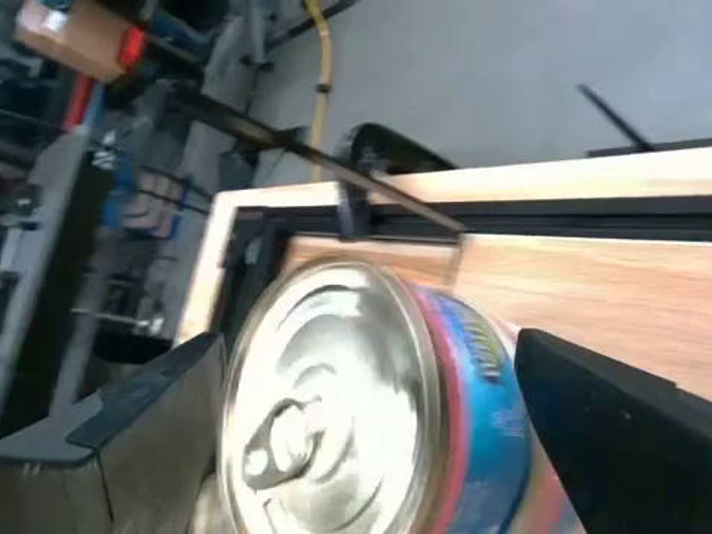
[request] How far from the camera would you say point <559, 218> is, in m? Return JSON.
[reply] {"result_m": 0.207}
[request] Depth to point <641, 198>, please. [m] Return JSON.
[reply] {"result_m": 0.181}
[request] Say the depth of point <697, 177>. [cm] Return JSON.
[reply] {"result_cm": 17.9}
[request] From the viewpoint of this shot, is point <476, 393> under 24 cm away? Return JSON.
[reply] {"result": true}
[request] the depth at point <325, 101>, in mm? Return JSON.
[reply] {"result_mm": 2037}
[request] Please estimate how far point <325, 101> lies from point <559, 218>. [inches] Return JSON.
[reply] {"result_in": 77.4}
